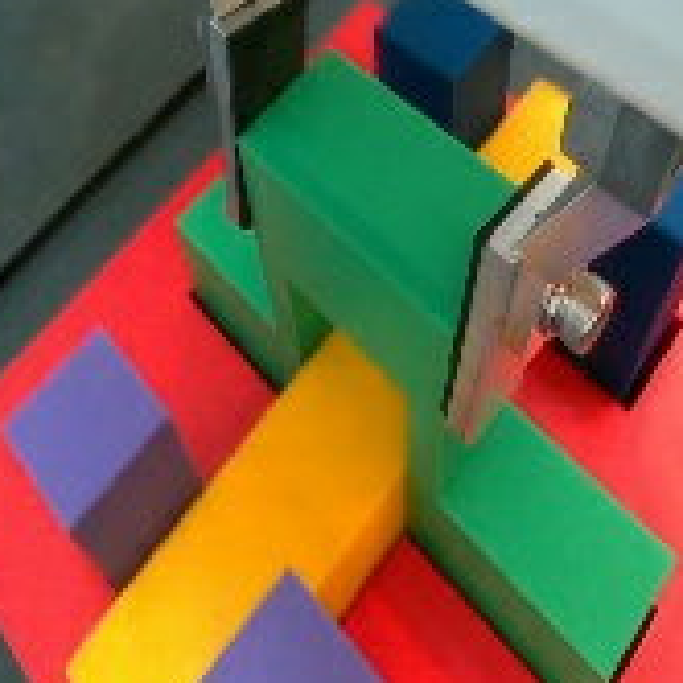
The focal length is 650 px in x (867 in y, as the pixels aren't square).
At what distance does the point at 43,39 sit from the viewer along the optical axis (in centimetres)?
31.7

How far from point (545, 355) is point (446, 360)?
0.09m

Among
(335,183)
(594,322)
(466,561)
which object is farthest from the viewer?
(466,561)

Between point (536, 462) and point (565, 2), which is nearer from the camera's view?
point (565, 2)

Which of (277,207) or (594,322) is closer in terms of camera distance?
(594,322)

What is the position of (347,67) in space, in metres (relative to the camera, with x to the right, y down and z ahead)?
(0.001, -0.050, 0.164)

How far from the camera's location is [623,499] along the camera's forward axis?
18.7 centimetres

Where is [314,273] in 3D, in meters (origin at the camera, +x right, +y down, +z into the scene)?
(-0.007, -0.012, 0.161)

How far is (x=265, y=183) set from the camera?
15.5 centimetres

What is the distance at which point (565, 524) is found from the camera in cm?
16.9

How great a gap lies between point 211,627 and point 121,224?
21.3 cm

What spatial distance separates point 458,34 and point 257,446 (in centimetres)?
10.7

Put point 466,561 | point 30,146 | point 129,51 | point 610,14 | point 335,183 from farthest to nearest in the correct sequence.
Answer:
point 129,51, point 30,146, point 466,561, point 335,183, point 610,14

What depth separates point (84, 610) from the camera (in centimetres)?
18.4

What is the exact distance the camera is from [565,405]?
202 mm

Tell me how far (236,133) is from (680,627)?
15.1 cm

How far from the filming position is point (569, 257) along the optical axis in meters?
0.11

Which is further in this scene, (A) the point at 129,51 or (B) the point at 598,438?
(A) the point at 129,51

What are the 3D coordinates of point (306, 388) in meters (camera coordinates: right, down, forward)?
(-0.010, 0.010, 0.180)

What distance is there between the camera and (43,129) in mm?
318

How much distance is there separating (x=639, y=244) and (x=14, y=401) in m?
0.20

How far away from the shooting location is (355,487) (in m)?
0.17

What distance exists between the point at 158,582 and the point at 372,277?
80 millimetres
